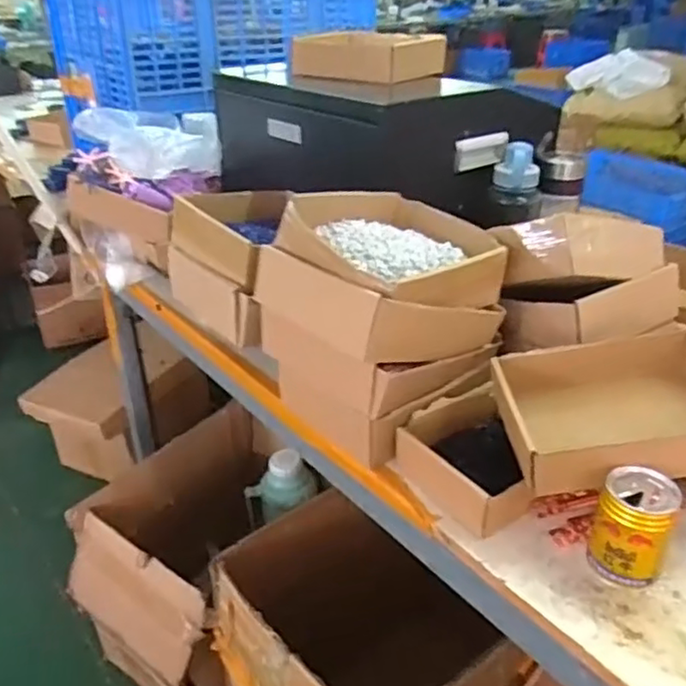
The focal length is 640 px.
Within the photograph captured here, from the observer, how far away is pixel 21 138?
186.1cm

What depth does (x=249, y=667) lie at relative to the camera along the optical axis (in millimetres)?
848

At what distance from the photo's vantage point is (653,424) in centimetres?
68.9

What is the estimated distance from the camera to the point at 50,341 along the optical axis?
2142 millimetres

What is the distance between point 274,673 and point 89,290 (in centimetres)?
82.5

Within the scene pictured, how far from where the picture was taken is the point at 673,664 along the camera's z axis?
505 millimetres

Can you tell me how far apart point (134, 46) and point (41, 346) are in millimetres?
1368

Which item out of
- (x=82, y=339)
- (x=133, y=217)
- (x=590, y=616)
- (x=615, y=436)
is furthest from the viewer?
(x=82, y=339)

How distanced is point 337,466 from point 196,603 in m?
0.39

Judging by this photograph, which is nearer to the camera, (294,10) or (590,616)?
(590,616)

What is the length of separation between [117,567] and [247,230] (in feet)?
1.90

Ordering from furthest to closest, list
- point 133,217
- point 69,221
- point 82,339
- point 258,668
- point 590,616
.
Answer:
point 82,339
point 69,221
point 133,217
point 258,668
point 590,616

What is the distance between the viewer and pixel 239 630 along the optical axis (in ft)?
2.77

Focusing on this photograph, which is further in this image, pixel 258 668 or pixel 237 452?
pixel 237 452

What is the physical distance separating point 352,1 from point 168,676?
1369 millimetres

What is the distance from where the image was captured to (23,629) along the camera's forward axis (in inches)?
49.33

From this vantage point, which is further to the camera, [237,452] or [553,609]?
[237,452]

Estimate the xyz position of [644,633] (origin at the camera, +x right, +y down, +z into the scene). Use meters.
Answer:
(0.246, 0.237, 0.527)

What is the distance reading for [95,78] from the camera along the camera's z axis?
1.32 m

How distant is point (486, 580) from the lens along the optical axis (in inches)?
23.17

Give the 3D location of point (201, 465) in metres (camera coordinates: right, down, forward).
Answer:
(-0.276, 0.238, 1.254)

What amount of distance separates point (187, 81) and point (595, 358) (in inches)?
38.45

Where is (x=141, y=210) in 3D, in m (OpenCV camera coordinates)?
(-0.325, -0.213, 1.039)
